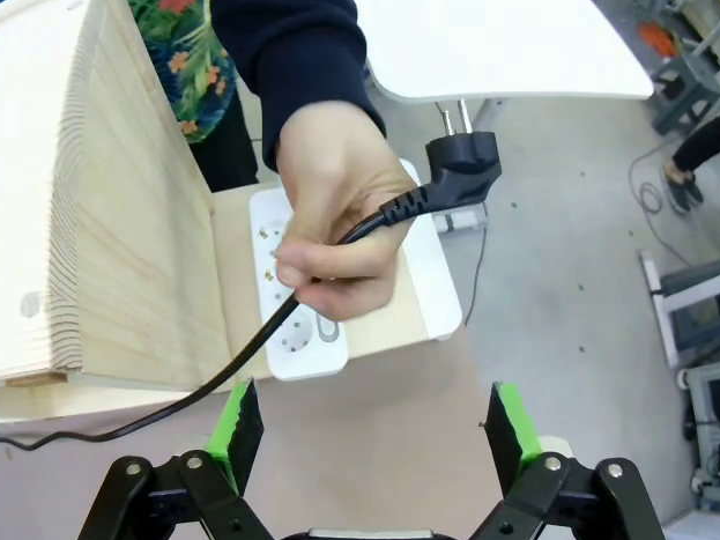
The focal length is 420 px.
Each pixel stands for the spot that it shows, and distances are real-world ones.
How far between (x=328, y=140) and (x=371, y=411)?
11.82 inches

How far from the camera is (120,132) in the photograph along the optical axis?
0.176m

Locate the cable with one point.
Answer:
(217, 381)

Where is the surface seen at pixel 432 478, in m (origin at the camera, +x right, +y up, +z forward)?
(0.078, -0.222, 0.406)

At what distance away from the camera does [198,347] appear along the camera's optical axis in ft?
0.860

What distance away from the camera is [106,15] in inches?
5.94

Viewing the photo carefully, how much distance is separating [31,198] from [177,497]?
0.104 metres

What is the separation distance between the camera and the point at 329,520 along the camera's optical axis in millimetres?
383

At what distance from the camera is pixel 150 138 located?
225 mm

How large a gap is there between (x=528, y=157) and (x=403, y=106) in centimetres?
57.0

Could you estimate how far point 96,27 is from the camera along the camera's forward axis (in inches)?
5.55

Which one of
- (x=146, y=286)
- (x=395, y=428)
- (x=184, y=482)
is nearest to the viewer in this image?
(x=184, y=482)

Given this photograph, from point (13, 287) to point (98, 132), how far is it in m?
0.083

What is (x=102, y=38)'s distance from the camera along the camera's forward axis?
0.487ft

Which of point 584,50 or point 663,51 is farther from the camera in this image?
point 663,51

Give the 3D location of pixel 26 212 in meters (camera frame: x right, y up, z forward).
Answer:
(-0.109, 0.019, 0.105)

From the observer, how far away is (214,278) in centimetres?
37.6
